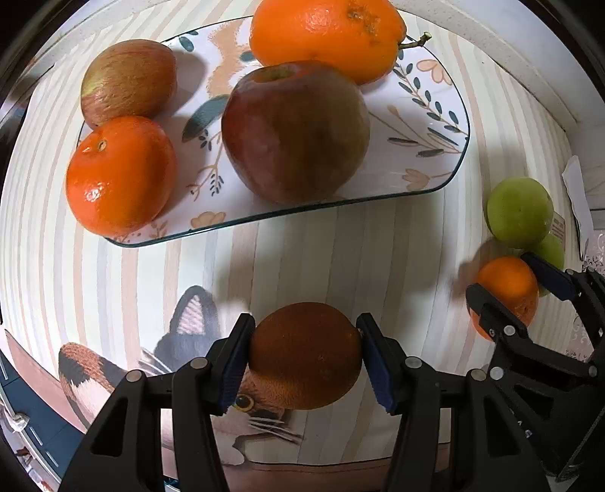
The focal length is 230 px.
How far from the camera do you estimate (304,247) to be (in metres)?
0.134

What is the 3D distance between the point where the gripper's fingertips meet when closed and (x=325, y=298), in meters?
0.018

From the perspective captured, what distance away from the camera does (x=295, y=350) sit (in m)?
0.093

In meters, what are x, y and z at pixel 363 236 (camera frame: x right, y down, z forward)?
(0.036, -0.012, 0.137)

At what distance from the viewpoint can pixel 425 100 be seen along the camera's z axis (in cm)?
12.4

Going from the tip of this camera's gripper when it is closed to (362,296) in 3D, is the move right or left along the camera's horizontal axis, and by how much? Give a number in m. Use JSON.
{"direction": "right", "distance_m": 0.036}

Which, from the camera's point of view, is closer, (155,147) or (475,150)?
(155,147)

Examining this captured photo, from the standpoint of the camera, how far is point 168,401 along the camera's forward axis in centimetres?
6.1

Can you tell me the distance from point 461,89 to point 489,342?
0.241 metres

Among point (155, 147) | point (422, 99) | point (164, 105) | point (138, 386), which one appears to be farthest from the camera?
point (422, 99)

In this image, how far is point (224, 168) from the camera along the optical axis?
0.121m

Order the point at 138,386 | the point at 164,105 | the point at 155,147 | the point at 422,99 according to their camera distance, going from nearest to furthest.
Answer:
1. the point at 138,386
2. the point at 155,147
3. the point at 164,105
4. the point at 422,99

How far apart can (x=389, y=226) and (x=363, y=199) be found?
1.60 inches

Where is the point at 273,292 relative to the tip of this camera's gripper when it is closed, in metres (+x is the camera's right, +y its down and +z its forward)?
(-0.017, -0.014, 0.003)

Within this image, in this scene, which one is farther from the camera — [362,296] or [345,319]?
[362,296]

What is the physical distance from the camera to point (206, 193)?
0.117 metres

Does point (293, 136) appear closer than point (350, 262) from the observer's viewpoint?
Yes

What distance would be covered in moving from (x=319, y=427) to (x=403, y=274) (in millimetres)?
129

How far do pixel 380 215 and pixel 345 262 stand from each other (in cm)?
3.7

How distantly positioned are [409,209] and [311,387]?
0.121 meters

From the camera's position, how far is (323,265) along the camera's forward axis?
13.6cm

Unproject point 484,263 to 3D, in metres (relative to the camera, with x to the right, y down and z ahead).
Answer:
(0.146, 0.006, 0.146)

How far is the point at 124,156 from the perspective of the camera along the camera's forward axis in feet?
0.229

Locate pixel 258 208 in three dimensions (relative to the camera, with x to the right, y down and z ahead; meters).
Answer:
(-0.021, -0.023, 0.106)

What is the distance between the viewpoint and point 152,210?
9.2 cm

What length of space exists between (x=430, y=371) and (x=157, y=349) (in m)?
0.162

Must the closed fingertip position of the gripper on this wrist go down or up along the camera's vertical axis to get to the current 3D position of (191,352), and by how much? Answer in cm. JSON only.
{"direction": "down", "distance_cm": 2.9}
